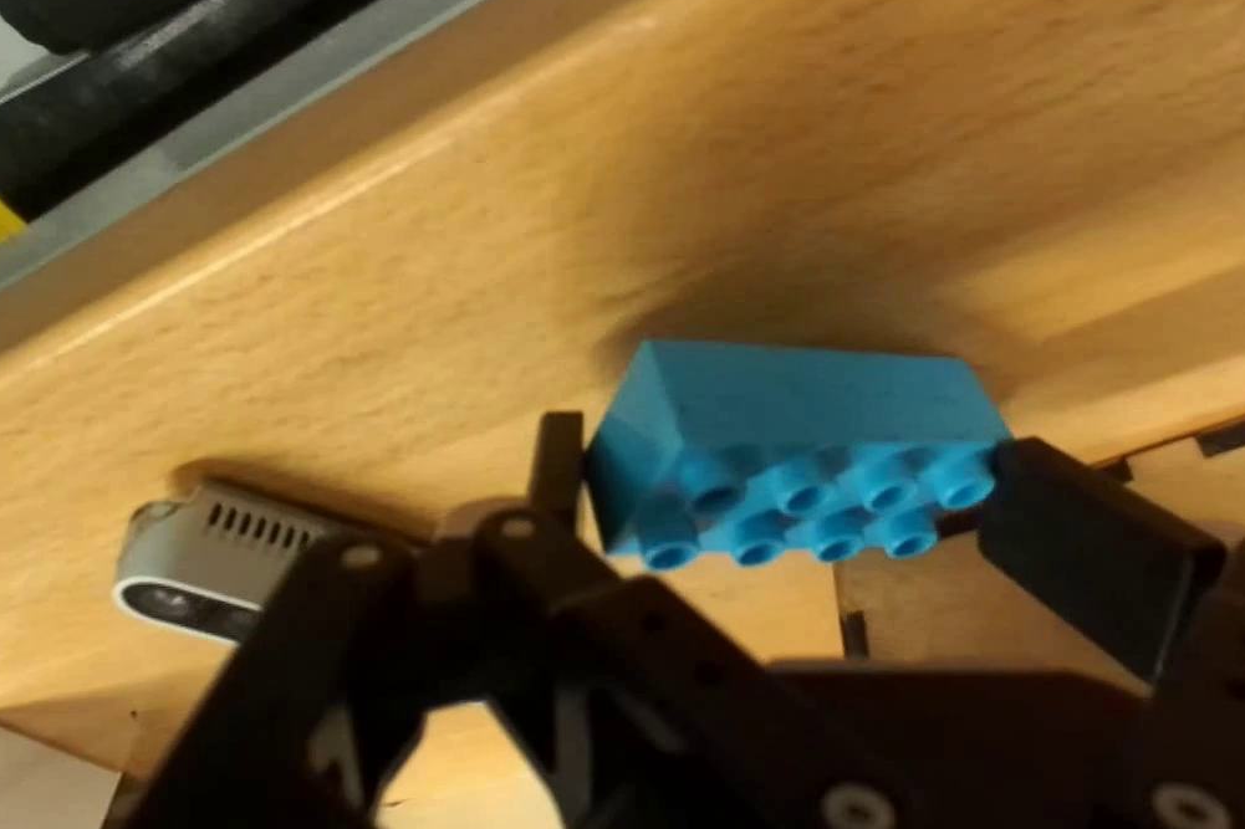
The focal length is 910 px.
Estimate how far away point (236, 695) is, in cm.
8.7
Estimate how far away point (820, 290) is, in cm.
15.0
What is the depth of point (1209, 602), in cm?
9.8
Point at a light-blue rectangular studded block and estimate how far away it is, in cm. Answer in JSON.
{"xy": [771, 450], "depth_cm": 13.3}
